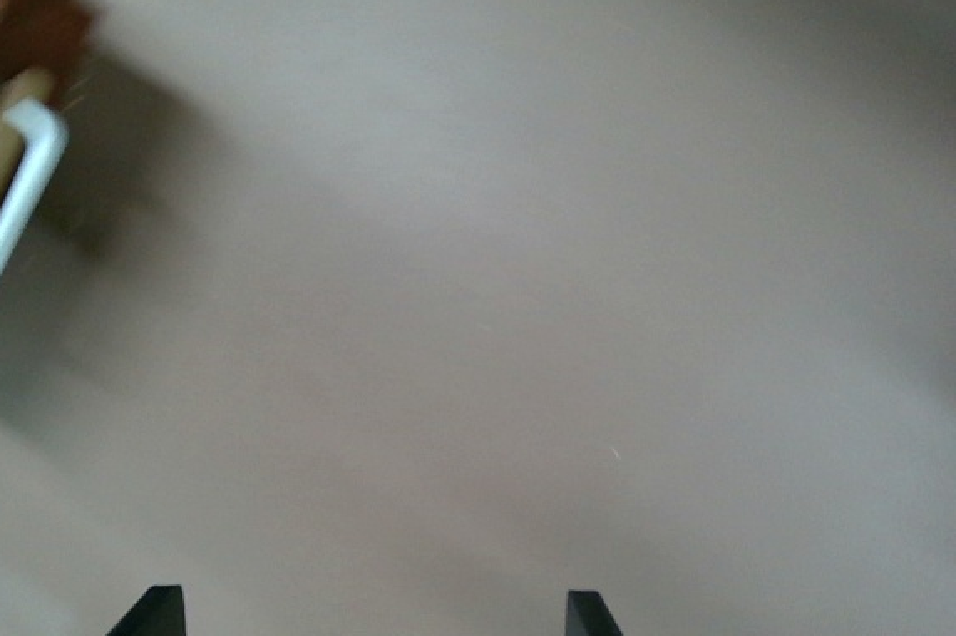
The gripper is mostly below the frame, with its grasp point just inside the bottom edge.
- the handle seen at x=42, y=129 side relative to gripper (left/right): Left.
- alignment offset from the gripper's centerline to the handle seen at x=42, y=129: Left: 24.6 centimetres / up: 19.1 centimetres.
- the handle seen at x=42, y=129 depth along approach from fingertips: 30.0 centimetres.
